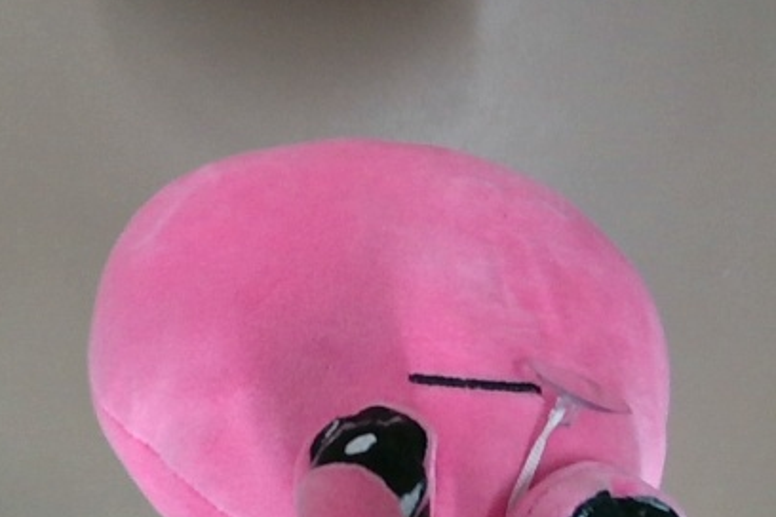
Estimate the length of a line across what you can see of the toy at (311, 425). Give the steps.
Actual span ≈ 15.9 cm
Opposite edges: (120, 457), (667, 368)
Span in pixels = √((667 − 120)² + (457 − 368)²) = 554 px
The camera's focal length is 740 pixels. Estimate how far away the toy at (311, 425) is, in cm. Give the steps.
Distance from the camera = focal length × actual span / span in pixels = 740 × 15.9 / 554 = 21.2 cm
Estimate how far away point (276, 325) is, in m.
0.206
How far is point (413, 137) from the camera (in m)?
0.477
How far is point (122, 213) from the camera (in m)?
0.486
